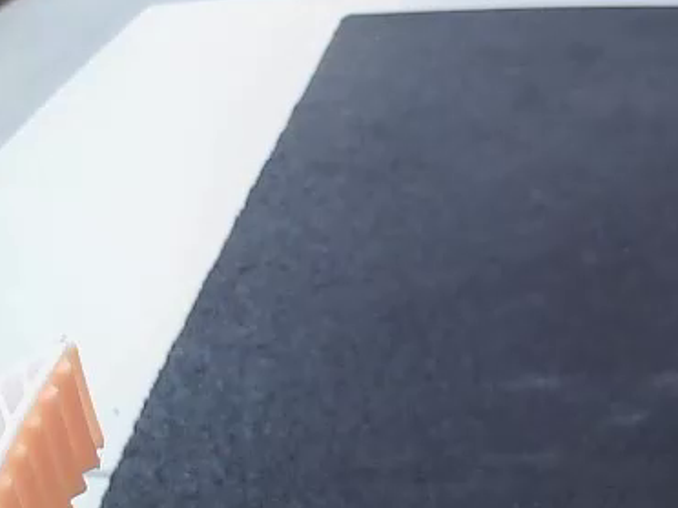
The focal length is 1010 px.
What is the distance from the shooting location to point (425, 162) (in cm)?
65.6

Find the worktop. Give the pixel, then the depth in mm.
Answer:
[88,208], 688 mm

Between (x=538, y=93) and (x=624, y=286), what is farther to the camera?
(x=538, y=93)

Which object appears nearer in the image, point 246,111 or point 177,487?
point 177,487

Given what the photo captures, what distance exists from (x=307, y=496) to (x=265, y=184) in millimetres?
300

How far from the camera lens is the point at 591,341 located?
462mm

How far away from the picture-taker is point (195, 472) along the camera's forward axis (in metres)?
0.415

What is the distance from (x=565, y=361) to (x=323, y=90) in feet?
1.343

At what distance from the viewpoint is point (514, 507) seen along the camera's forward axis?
375 mm

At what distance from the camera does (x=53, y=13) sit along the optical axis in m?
4.120

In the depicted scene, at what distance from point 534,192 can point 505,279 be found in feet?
0.328

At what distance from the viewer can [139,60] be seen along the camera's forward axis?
0.965m

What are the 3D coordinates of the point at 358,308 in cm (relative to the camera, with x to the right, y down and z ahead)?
(1.0, 2.8, 51.3)

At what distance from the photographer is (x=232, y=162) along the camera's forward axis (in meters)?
0.712

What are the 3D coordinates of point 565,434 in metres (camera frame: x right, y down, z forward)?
(0.093, 0.076, 0.408)

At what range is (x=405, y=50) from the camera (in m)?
0.859

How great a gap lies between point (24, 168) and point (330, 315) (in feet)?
1.256

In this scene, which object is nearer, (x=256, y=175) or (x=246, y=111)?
(x=256, y=175)
